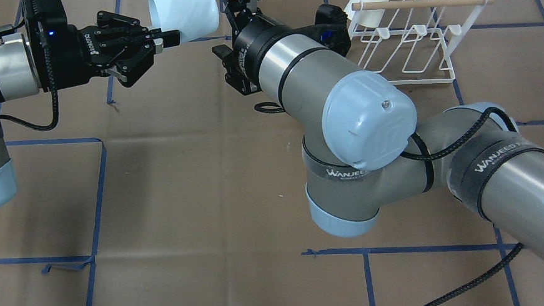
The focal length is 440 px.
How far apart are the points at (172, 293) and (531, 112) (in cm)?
78.5
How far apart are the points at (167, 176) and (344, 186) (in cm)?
48.8
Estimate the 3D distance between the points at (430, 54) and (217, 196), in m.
0.53
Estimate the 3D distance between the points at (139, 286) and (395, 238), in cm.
46.3
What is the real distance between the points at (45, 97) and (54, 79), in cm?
46.2
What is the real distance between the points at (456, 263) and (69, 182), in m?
0.73
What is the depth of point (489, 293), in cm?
74.0
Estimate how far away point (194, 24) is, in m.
0.59
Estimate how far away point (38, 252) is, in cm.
80.4
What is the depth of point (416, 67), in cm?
91.9
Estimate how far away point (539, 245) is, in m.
0.34
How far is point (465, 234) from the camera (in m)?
0.78
